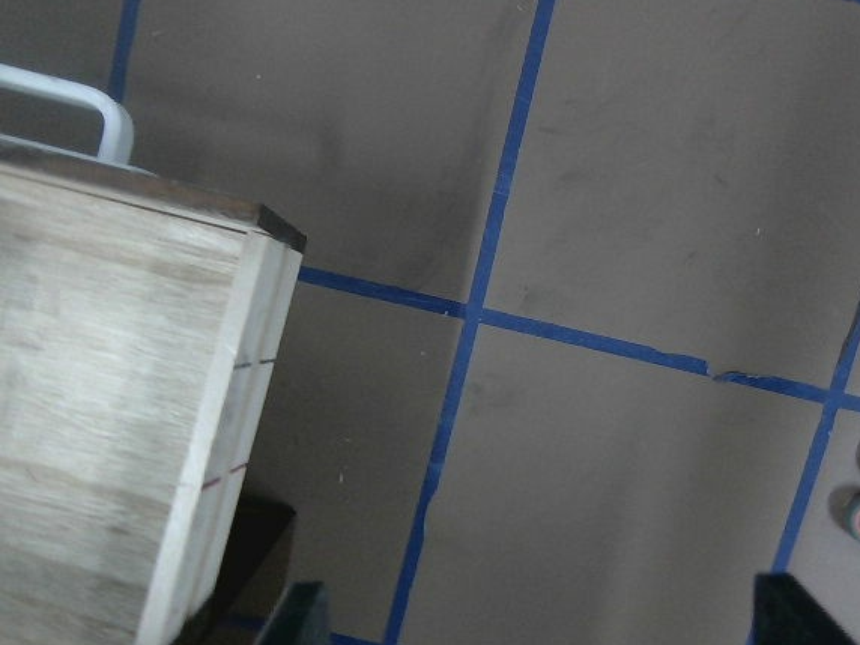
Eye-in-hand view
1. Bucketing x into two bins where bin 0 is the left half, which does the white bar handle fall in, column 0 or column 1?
column 0
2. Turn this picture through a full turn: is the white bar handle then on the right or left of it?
left
